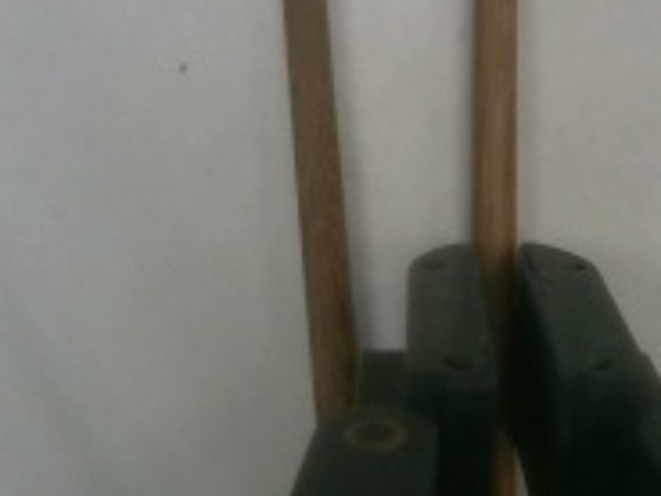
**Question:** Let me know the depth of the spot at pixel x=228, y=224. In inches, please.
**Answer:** The spot at pixel x=228, y=224 lies at roughly 4.5 in from the camera.

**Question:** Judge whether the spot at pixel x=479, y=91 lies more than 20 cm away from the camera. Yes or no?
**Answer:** no

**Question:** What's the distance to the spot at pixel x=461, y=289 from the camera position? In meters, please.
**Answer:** In camera coordinates, the spot at pixel x=461, y=289 has a depth of 0.084 m.

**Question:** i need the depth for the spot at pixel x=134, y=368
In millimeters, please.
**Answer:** The spot at pixel x=134, y=368 lies at roughly 118 mm from the camera.

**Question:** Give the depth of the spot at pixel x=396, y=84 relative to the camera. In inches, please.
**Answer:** From the viewpoint of this photo, the spot at pixel x=396, y=84 is 4.4 in away.

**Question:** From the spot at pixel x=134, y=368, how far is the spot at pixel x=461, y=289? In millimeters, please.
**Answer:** Measured point to point, the spot at pixel x=134, y=368 and the spot at pixel x=461, y=289 are 56 mm apart.

